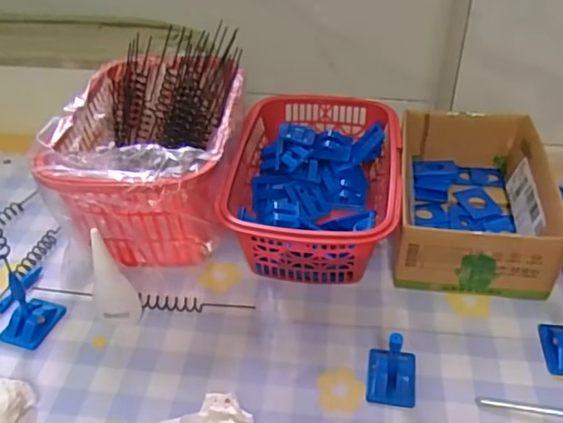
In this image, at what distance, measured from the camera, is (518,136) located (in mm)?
549

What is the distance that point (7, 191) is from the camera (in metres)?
0.595

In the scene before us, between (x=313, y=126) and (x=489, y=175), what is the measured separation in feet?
0.623

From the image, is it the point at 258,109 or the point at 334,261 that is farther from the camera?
the point at 258,109

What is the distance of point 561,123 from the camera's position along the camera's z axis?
1.921 feet

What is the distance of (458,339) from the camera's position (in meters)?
0.430

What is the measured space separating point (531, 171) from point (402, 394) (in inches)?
9.67

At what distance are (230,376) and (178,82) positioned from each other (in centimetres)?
31.6

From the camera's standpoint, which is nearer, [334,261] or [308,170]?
[334,261]

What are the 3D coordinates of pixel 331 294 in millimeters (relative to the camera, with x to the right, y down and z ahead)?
(42, 70, 470)

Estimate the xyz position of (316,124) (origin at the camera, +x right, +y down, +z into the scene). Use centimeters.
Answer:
(3.7, -9.2, 58.9)

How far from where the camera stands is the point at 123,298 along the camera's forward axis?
17.32 inches

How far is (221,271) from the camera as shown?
1.623 feet

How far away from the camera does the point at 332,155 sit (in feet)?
1.864

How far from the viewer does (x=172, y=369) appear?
421mm

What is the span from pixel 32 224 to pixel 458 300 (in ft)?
1.348

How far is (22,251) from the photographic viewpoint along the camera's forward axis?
506 millimetres

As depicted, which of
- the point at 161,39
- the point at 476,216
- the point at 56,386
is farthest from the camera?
the point at 161,39

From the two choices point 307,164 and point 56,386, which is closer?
point 56,386

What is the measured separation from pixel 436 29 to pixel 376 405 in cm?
43.8

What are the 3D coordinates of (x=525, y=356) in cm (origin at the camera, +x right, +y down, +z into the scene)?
(18.4, 10.9, 41.8)

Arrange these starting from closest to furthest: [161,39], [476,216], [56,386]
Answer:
[56,386] < [476,216] < [161,39]

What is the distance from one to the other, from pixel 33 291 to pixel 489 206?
42.5 centimetres
